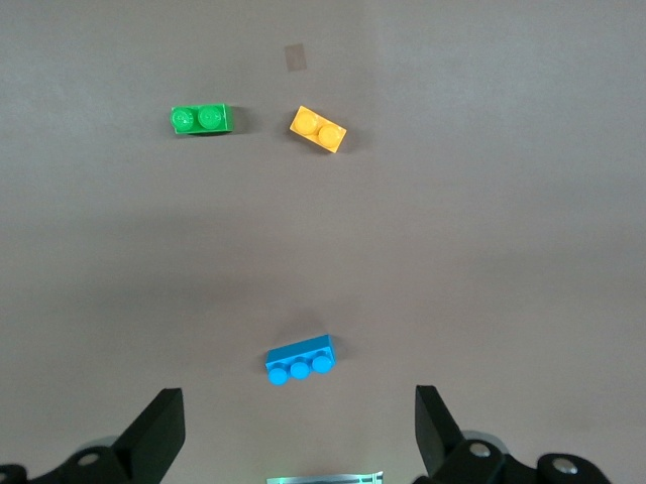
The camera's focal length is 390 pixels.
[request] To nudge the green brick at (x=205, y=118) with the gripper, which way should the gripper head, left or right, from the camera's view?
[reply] Left
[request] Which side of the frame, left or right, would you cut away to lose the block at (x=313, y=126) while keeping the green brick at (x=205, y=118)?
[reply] Right
